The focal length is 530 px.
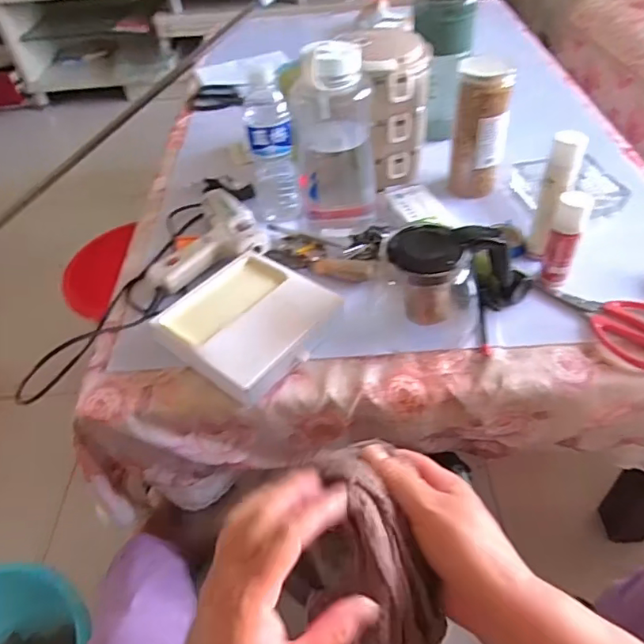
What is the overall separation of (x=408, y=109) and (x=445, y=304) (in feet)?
1.066

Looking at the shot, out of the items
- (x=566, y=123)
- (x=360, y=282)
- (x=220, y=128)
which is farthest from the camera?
(x=220, y=128)

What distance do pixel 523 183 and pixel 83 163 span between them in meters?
1.129

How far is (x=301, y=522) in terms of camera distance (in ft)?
0.987

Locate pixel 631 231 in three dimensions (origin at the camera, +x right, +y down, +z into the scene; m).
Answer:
(0.472, -0.138, 0.814)

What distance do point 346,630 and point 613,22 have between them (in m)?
1.623

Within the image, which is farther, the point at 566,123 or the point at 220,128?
the point at 220,128

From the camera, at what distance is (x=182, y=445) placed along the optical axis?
0.599 meters

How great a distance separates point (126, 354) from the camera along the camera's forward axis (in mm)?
634

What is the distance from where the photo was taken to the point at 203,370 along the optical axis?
578 millimetres

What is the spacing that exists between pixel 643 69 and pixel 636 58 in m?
0.066

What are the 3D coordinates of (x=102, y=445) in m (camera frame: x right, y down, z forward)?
(-0.256, 0.144, 0.622)

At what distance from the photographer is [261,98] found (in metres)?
0.698

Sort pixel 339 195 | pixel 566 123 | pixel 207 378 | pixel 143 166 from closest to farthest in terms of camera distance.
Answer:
pixel 207 378
pixel 339 195
pixel 566 123
pixel 143 166

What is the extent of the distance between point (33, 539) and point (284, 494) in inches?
44.98

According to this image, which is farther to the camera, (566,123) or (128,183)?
(128,183)

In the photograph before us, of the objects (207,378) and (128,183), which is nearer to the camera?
(207,378)

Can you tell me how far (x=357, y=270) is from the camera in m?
0.685

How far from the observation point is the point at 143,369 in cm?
61.7

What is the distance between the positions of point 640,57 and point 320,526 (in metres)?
1.439

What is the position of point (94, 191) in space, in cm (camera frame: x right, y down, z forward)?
(-59.9, -34.5, 140.6)

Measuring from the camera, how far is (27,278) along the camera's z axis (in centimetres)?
145.8

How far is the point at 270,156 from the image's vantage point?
0.738 metres
